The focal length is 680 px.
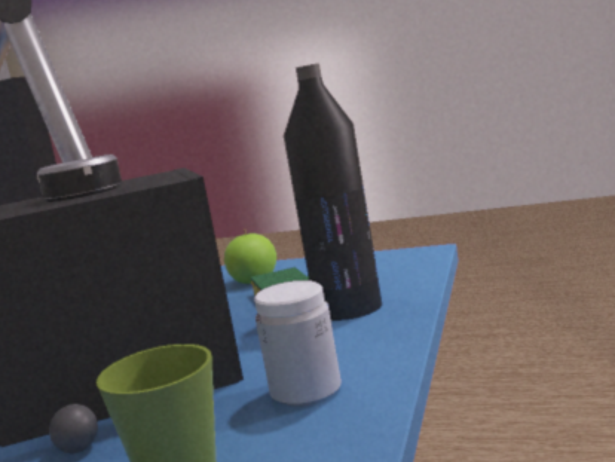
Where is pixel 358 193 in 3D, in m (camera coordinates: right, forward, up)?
(0.061, 0.823, 0.045)

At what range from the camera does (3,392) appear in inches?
24.98

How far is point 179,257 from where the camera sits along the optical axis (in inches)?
26.21

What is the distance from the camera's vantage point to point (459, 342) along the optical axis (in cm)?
283.0

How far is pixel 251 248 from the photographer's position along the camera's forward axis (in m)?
1.035

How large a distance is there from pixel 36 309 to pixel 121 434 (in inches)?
7.32

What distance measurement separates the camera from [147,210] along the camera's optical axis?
650 millimetres

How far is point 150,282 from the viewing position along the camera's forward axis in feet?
2.169

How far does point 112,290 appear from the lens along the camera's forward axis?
0.651m

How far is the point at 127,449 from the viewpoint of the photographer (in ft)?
1.693

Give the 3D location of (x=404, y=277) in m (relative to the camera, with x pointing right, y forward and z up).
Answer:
(0.137, 0.973, -0.065)

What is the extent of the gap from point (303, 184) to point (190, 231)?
0.634 feet

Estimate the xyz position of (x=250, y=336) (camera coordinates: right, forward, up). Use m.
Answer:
(-0.071, 0.836, -0.130)

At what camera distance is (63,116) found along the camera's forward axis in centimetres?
109.1
